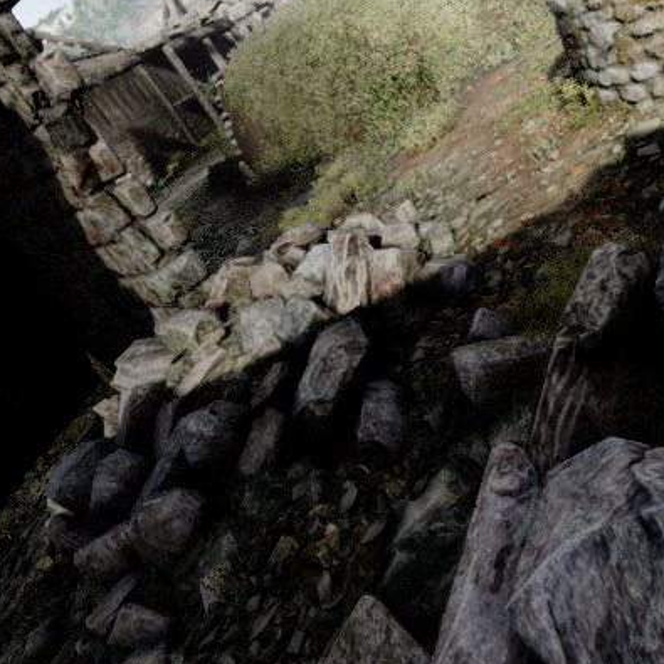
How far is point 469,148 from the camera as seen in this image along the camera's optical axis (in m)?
5.49

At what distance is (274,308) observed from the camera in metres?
4.38

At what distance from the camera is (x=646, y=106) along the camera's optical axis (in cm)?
355

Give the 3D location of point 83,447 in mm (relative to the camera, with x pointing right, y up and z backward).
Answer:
(-1933, -865, -4837)

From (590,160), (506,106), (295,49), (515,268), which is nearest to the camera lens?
(515,268)

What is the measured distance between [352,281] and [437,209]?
1548 millimetres

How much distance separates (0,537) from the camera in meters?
7.10

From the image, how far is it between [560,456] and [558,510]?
1.38 feet

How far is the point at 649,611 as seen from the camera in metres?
0.96

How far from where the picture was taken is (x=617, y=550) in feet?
3.28

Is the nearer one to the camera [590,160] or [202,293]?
[590,160]

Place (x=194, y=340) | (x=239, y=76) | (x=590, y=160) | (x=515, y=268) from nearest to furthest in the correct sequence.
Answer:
1. (x=515, y=268)
2. (x=590, y=160)
3. (x=194, y=340)
4. (x=239, y=76)

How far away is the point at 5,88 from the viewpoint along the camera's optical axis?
496cm

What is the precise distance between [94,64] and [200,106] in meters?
4.97

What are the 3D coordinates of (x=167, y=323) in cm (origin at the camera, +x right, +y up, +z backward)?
(-144, 12, -516)

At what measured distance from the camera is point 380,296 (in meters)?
3.89

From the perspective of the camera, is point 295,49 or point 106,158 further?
point 295,49

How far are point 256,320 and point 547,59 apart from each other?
4.62 m

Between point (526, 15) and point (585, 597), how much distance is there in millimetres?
9506

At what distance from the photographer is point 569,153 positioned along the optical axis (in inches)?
154

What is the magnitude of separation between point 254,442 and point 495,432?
175cm

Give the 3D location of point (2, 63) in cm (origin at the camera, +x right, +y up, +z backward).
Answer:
(-280, 235, -481)

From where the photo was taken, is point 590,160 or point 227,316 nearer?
point 590,160
